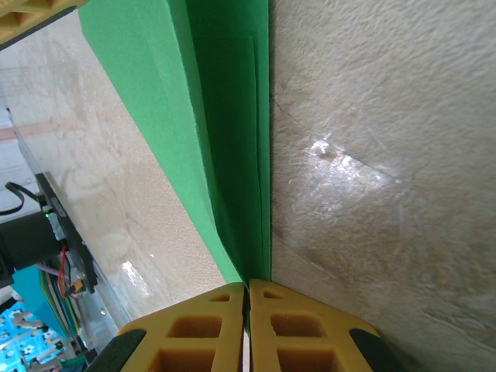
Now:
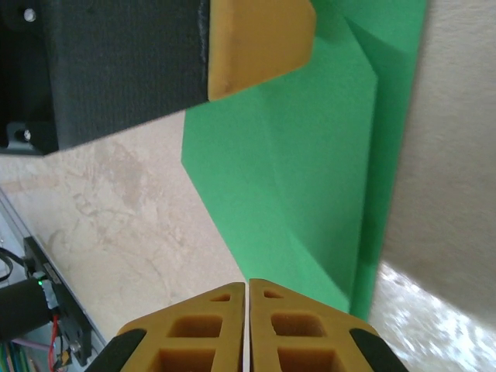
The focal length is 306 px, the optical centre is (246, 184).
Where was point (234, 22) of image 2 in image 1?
out of view
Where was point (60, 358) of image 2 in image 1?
[73, 285]
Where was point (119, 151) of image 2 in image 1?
[60, 51]
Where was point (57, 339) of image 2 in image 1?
[73, 269]
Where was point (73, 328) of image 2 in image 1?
[77, 258]
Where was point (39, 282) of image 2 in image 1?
[46, 215]
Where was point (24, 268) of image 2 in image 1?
[37, 203]
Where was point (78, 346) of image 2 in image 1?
[83, 274]
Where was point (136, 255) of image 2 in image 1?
[96, 175]
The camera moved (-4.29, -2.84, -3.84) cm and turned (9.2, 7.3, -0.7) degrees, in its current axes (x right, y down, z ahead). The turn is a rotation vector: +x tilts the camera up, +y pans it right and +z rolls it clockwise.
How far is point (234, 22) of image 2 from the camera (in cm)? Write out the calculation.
Same point in image 1: out of view, so can't triangulate
Depth: about 6.3 cm
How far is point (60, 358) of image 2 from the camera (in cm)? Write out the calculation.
Same point in image 1: (73, 285)
Lens distortion: small
Corrected for the turn = (73, 285) rotated by (-9.2, -7.3, 0.7) degrees = (0, 353)
Parallax in x = 0 - 60 = -60 px
Pixels from centre = 0 - 246 = -246 px
Depth = (focal length * move right - pixels from centre * move ahead) / parallax = (306 * (-4.29) - (-246) * (-3.84)) / (-60) = (-1312.74 - 944.64) / (-60) = -2257.38 / (-60) = 37.6 cm
